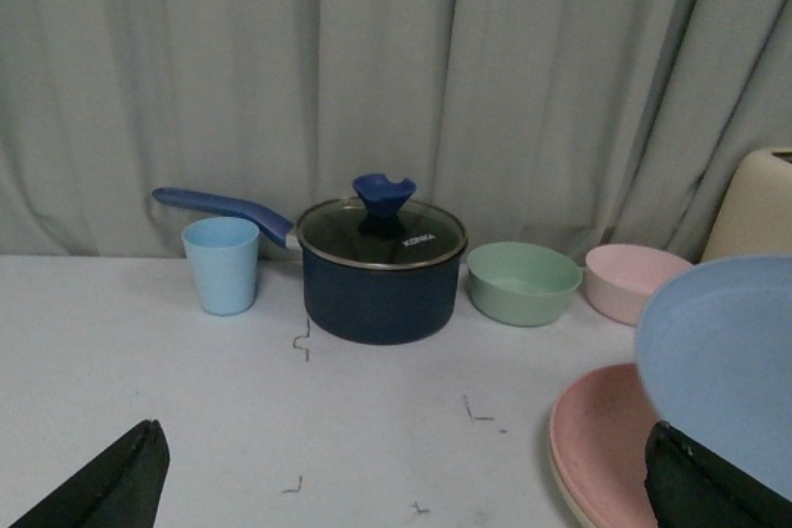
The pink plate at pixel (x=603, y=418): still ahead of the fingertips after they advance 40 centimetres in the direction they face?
no
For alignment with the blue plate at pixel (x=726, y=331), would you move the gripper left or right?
Right, no doubt.
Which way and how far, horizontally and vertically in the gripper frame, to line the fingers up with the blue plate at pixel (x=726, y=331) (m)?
Go 0.245 metres right and 0.138 metres down.
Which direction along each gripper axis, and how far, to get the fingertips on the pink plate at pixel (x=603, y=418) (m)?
Move 0.201 metres right, 0.242 metres down and 0.279 metres forward.
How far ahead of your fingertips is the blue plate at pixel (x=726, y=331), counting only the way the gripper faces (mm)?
Estimated 244 millimetres.
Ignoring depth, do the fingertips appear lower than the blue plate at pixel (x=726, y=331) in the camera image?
Yes.
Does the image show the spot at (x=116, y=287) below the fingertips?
No.
